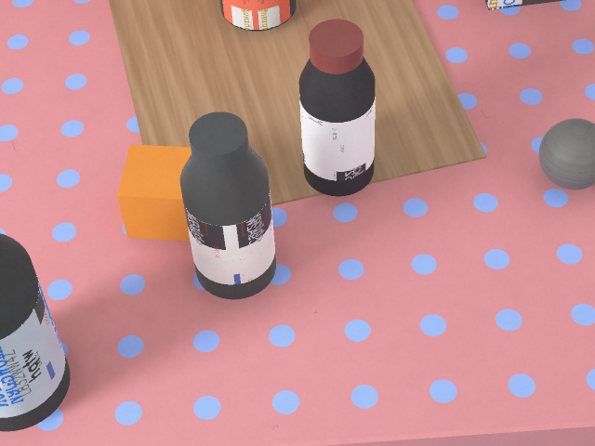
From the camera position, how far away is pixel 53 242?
729mm

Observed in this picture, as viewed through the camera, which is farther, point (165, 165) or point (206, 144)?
point (165, 165)

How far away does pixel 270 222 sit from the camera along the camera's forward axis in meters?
0.670

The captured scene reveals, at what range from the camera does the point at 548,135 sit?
720 mm

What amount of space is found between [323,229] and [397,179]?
0.059 meters

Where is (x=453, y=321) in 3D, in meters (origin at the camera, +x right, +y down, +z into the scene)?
(0.087, 0.056, 0.683)

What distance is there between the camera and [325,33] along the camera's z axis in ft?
2.192

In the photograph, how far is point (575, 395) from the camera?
2.135 feet

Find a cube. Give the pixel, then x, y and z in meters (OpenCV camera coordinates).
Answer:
(153, 192), at (-0.082, -0.017, 0.696)

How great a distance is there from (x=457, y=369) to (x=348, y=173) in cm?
13.7

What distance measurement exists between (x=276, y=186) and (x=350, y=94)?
96 millimetres

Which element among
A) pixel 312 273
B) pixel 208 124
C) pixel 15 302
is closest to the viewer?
pixel 15 302

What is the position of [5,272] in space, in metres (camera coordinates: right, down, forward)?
(-0.139, 0.024, 0.578)

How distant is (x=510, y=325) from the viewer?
0.680m

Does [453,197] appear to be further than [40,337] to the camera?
Yes

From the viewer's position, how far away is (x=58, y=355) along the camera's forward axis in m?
0.642

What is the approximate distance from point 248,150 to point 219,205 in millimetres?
33

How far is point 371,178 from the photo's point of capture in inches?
29.39
